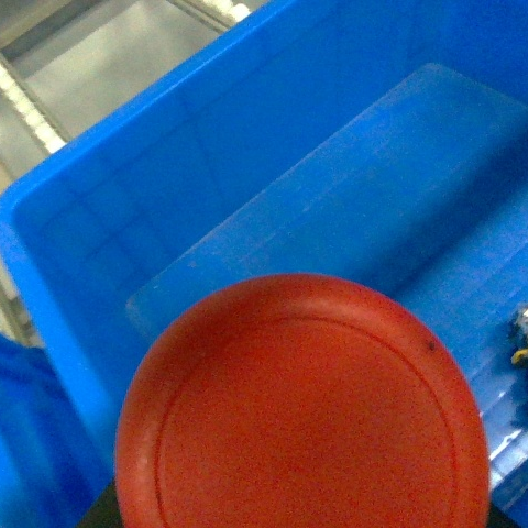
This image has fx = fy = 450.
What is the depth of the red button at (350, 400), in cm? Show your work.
True size ~ 5.8 cm
Endpoints: (125, 400), (475, 400)
Size in pixels = 475 - 125 = 350 px
Distance from the camera = focal length * true size / size in pixels = 450 * 5.8 / 350 = 7.5 cm
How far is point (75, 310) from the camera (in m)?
0.244
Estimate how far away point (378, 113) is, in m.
0.422
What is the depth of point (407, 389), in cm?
7.1
